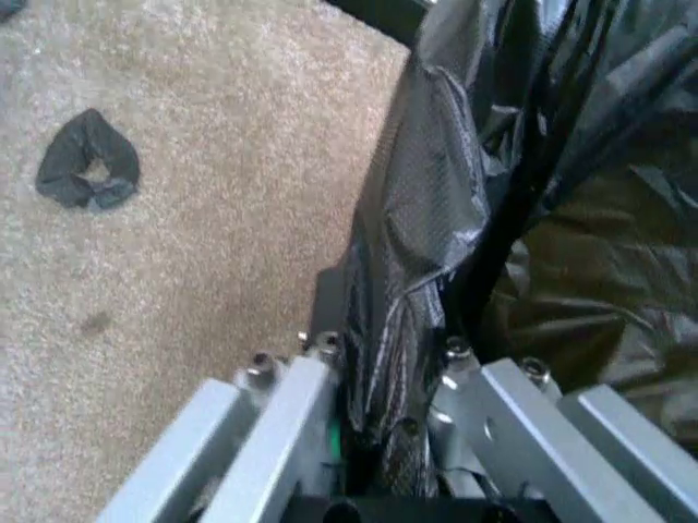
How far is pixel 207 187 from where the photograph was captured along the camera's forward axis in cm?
31.4

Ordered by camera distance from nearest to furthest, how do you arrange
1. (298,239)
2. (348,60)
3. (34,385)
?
(34,385) → (298,239) → (348,60)

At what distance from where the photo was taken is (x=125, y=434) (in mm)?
252

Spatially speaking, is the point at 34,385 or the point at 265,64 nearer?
the point at 34,385

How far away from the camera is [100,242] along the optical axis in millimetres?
270

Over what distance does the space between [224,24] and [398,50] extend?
0.211 metres

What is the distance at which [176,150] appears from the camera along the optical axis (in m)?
0.309

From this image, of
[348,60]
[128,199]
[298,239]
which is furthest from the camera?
[348,60]

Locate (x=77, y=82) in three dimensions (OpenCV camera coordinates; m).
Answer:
(-0.220, -0.112, 0.284)

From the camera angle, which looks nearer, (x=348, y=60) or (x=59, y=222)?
(x=59, y=222)

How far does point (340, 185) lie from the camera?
0.372 m

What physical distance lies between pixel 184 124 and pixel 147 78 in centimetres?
4.2

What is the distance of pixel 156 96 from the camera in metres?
0.310

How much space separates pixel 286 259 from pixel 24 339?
0.193m

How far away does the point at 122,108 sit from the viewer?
0.295 metres

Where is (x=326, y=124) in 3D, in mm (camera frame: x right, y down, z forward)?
(-22, -113, 380)

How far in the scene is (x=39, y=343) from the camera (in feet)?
0.795

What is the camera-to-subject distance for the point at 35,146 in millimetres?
263

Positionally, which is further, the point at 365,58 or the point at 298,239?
the point at 365,58

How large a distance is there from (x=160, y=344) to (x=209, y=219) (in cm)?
8.8

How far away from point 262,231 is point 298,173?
0.061 metres

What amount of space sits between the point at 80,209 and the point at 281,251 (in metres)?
0.159

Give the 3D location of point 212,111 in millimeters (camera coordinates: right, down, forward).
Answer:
(-127, -108, 329)
